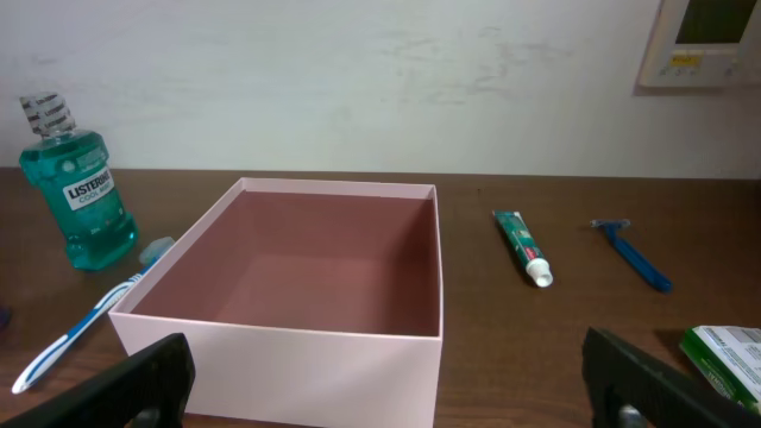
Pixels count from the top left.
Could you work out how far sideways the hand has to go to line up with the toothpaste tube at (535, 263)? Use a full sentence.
To be in line with the toothpaste tube at (535, 263), the fingertips should slide 15.5 cm right.
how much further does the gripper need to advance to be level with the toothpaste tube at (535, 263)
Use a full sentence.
The approach-axis offset between the TCP and the toothpaste tube at (535, 263) is 25.4 cm.
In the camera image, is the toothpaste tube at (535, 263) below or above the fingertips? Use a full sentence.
The toothpaste tube at (535, 263) appears above the fingertips in the camera image.
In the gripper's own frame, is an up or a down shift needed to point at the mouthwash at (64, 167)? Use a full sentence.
For pointing at the mouthwash at (64, 167), the required vertical shift in the end effector's frame is down.
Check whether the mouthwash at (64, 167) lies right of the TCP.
no
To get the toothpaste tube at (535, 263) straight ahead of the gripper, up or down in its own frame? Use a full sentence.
In the tool frame, the vertical direction toward the toothpaste tube at (535, 263) is down.
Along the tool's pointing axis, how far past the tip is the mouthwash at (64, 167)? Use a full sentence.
The fingertips would draw even with the mouthwash at (64, 167) after a forward move of 27.1 cm.
